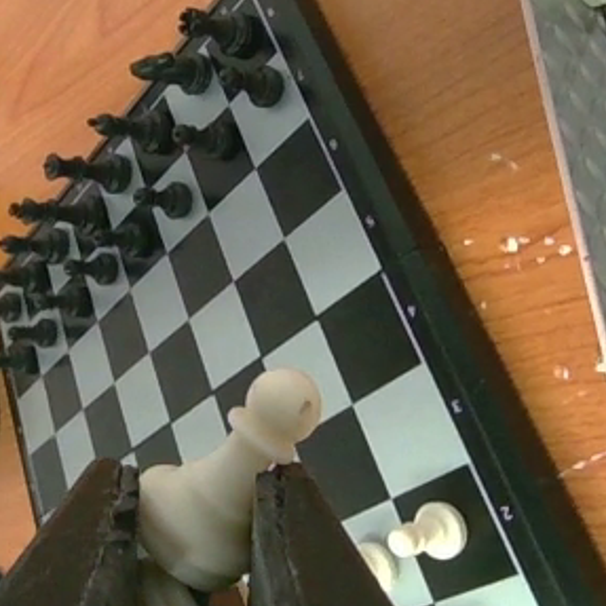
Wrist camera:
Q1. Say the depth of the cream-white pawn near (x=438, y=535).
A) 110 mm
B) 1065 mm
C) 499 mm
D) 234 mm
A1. D

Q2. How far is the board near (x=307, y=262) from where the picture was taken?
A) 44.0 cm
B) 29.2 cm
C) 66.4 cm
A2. B

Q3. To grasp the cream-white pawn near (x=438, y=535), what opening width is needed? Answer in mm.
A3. 15 mm

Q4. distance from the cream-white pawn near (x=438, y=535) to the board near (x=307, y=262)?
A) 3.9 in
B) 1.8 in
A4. A

